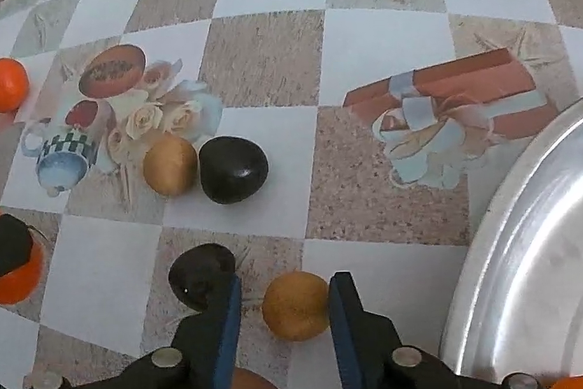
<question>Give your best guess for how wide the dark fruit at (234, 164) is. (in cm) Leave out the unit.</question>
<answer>2.8</answer>
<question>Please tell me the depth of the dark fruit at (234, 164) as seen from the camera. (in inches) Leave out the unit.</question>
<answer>6.2</answer>
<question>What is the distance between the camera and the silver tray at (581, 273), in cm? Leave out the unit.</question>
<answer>12.3</answer>
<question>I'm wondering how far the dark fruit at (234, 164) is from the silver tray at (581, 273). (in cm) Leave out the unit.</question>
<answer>15.3</answer>
